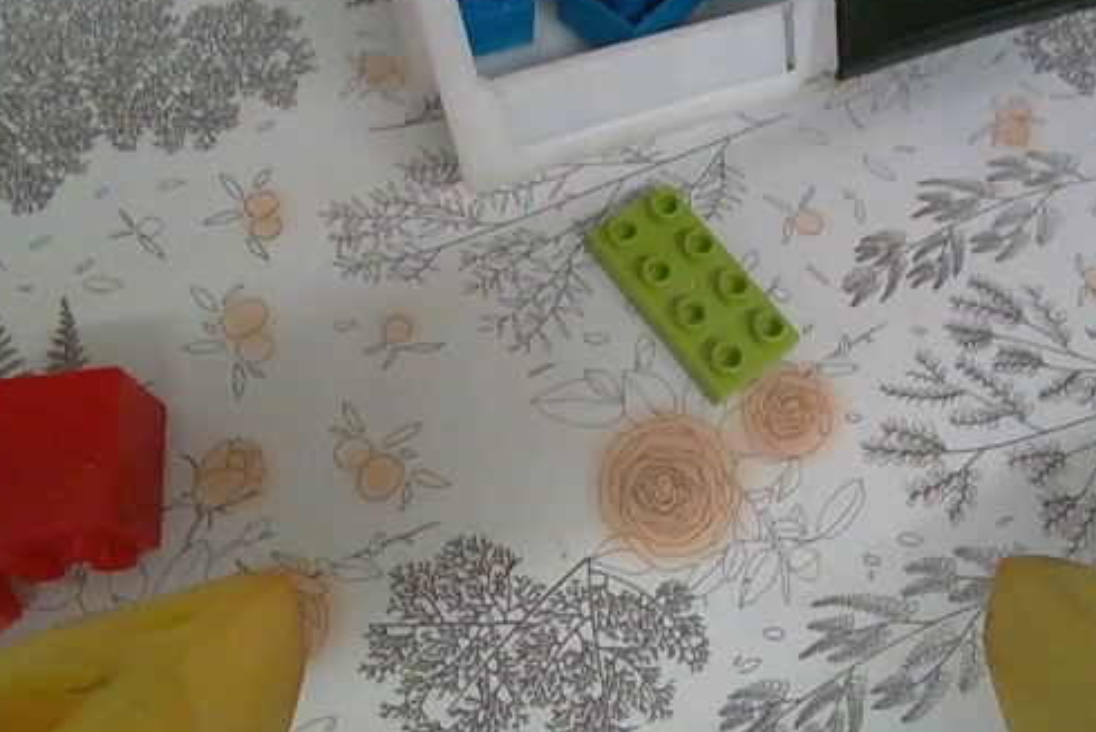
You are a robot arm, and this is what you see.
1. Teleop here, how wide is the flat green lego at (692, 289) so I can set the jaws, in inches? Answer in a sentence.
The real width of the flat green lego at (692, 289) is roughly 1.3 in.
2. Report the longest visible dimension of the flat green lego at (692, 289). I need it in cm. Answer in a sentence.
Physically, the flat green lego at (692, 289) is about 6.4 cm in length.
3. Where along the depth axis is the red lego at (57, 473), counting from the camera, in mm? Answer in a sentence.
In this image, the depth of the red lego at (57, 473) is roughly 194 mm.
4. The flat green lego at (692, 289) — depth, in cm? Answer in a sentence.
The flat green lego at (692, 289) is at a depth of 25.6 cm.
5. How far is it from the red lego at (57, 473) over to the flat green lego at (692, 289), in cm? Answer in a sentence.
From the red lego at (57, 473) to the flat green lego at (692, 289) it is 16.5 cm.
